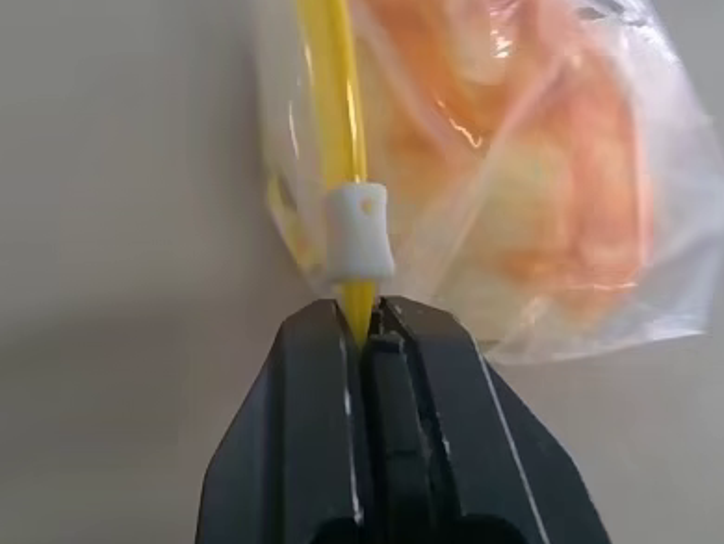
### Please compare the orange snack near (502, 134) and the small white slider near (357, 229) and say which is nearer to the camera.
The small white slider, by the look of it.

